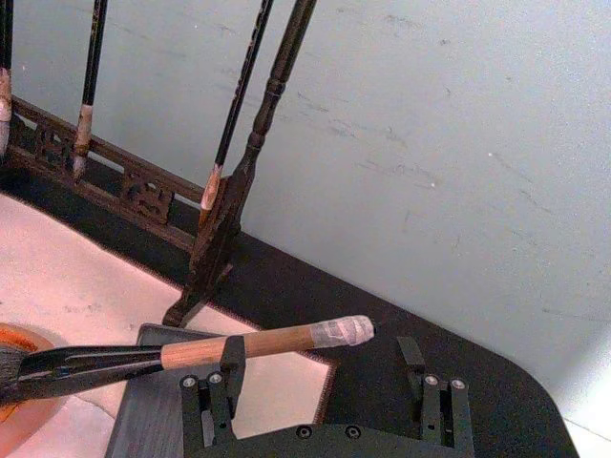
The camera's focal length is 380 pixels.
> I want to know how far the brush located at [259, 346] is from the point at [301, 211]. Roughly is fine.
Looks like 28 cm.
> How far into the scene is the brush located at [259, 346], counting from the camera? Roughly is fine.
Approximately 20 cm.
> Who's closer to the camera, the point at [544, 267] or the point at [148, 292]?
I'd say the point at [148, 292].
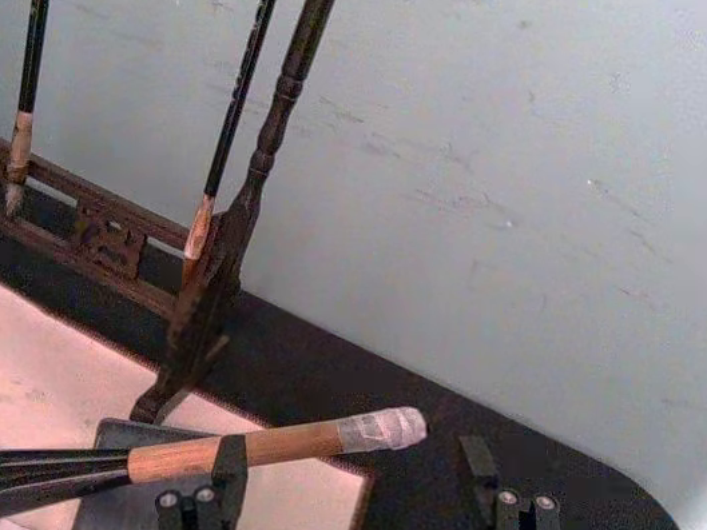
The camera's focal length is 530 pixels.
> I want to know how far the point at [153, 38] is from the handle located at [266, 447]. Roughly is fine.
Looks like 38 cm.
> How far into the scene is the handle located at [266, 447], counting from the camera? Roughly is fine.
Approximately 20 cm.
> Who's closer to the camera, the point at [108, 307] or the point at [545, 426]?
I'd say the point at [108, 307].
